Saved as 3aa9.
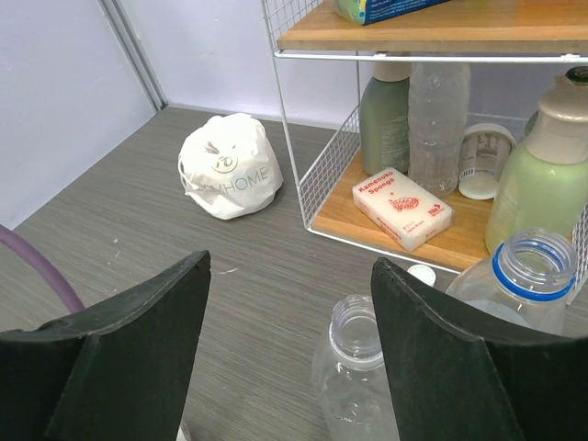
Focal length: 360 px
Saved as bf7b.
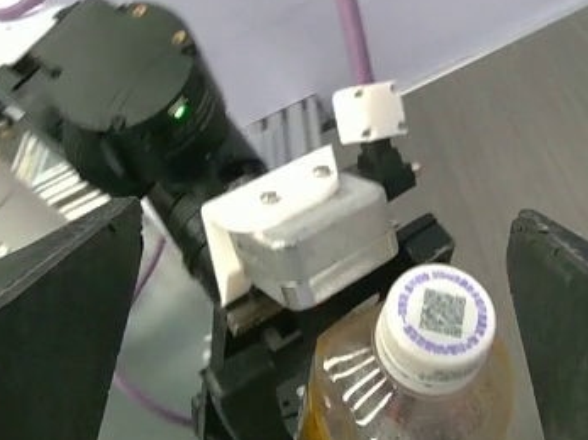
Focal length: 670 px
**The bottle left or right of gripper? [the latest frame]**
Right

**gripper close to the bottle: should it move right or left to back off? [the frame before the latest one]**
Left

